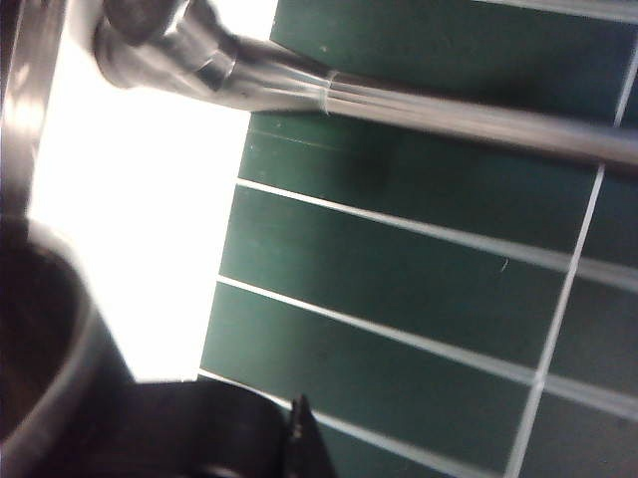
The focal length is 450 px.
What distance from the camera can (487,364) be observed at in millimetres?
294

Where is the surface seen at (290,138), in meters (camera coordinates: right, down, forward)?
(-0.025, -0.073, 0.333)

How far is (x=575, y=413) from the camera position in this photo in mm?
280

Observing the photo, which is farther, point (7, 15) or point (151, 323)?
point (151, 323)

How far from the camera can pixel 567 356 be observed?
28.0cm

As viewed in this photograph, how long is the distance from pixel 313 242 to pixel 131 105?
15.6 cm

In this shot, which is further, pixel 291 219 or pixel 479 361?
pixel 291 219

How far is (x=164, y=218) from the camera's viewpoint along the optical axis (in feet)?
1.167

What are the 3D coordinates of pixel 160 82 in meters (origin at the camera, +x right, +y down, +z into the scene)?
(-0.096, -0.092, 0.268)

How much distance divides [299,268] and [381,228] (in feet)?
0.221

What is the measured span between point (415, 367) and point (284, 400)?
0.102 m

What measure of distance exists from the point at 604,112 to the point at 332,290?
20.4 cm

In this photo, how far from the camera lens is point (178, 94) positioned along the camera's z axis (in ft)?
0.896

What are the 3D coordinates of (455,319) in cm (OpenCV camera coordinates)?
(8.6, 5.4, 30.0)

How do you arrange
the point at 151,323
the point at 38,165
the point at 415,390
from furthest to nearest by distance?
1. the point at 151,323
2. the point at 415,390
3. the point at 38,165

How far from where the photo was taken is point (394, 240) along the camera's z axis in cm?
31.1

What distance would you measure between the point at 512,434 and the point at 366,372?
0.328 feet

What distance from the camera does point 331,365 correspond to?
32.7cm

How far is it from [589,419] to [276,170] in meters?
0.262

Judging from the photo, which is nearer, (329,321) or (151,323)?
(329,321)

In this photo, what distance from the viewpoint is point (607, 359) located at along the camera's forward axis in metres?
0.274

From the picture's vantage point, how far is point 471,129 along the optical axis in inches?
8.48

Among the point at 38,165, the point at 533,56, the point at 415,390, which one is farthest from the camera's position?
the point at 415,390
